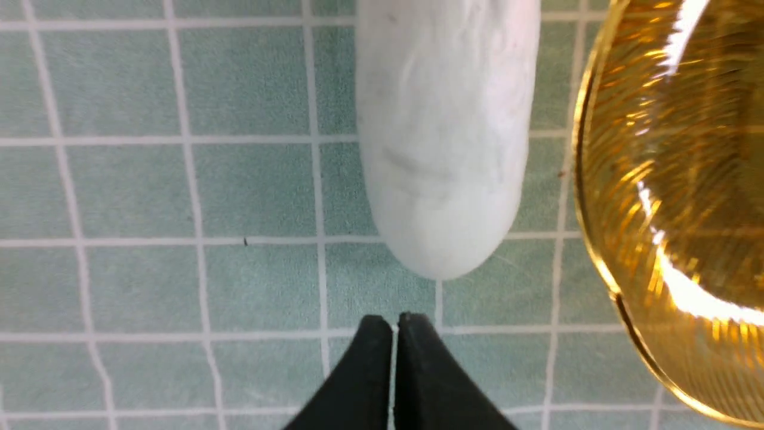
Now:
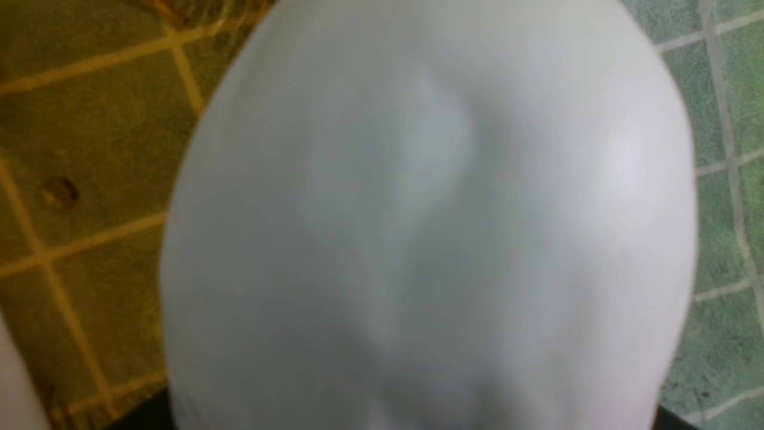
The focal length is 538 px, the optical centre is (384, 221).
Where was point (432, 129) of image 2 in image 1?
out of view
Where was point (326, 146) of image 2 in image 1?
out of view
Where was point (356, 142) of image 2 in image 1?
out of view
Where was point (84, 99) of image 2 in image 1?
out of view
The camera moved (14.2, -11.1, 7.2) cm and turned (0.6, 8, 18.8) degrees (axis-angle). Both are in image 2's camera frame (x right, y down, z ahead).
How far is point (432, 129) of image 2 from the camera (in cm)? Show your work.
In image 1: out of view, so can't triangulate
Depth: about 6.9 cm
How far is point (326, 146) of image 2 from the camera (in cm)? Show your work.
In image 1: out of view, so can't triangulate
Depth: about 6.8 cm
